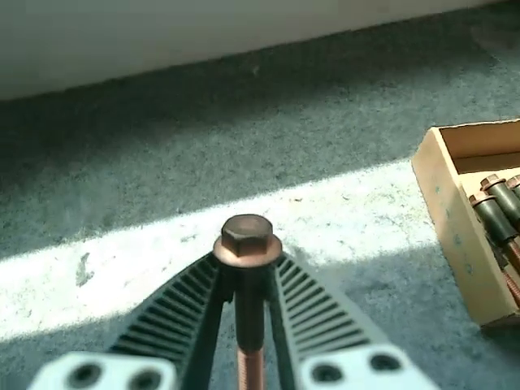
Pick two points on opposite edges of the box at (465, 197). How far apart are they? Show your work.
True span: about 14.4 cm
Edges: (465, 124), (465, 304)
Span in pixels = 304 - 124 = 180 px
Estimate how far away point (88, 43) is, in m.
0.38
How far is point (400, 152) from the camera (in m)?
0.35
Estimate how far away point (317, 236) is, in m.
0.31
